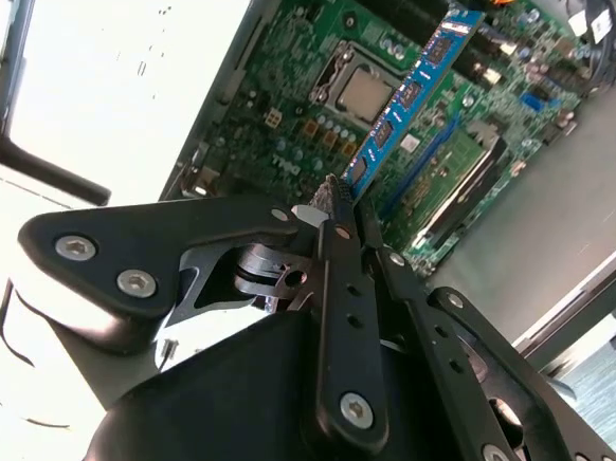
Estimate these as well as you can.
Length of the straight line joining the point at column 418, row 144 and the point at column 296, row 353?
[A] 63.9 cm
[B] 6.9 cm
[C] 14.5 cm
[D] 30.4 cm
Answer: D
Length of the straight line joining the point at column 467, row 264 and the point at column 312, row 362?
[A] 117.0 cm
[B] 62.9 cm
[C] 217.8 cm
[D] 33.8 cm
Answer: D
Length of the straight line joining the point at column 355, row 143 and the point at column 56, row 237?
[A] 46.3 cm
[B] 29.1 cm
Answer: B
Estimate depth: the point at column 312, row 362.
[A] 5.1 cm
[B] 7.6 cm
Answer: B
